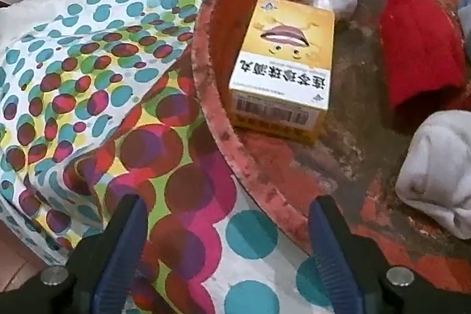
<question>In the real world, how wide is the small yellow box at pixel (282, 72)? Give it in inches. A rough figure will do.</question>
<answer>2</answer>
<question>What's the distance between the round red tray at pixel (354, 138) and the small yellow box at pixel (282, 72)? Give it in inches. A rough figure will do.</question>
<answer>2</answer>
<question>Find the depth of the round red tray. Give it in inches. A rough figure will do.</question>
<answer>8</answer>
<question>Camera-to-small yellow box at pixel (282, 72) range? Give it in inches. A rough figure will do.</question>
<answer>8</answer>
